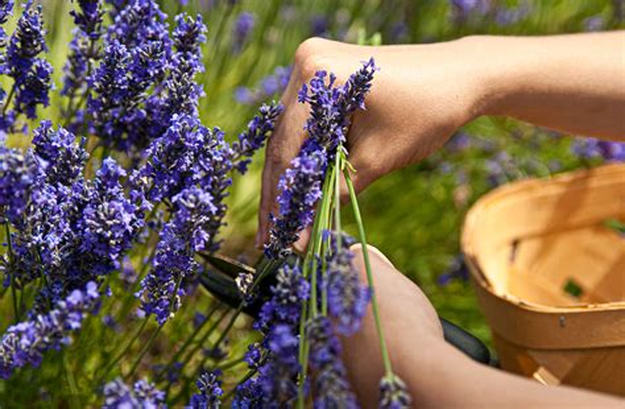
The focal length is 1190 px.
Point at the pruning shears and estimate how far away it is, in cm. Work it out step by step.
Location: (234, 298)
Endpoints: (202, 275), (495, 359)
Span in pixels = √((495 − 202)² + (359 − 275)²) = 305 px
Real span ≈ 18.8 cm
Depth = focal length × real span ÷ span in pixels = 1190 × 18.8 ÷ 305 = 73.4 cm
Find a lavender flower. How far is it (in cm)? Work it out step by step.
Location: (177, 253)
Endpoints: (154, 314), (201, 190)
Span in pixels = √((201 − 154)² + (314 − 190)²) = 133 px
Real span ≈ 7.2 cm
Depth = focal length × real span ÷ span in pixels = 1190 × 7.2 ÷ 133 = 64.4 cm
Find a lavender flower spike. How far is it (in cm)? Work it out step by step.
Location: (297, 198)
Endpoints: (276, 257), (317, 143)
Span in pixels = √((317 − 276)² + (257 − 143)²) = 121 px
Real span ≈ 6.4 cm
Depth = focal length × real span ÷ span in pixels = 1190 × 6.4 ÷ 121 = 62.9 cm
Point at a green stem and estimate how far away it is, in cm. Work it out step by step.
Location: (369, 275)
Endpoints: (346, 169), (390, 375)
Span in pixels = √((390 − 346)² + (375 − 169)²) = 211 px
Real span ≈ 10.1 cm
Depth = focal length × real span ÷ span in pixels = 1190 × 10.1 ÷ 211 = 57.0 cm
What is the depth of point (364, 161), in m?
0.740
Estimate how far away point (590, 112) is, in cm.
86.3
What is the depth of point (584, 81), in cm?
84.6
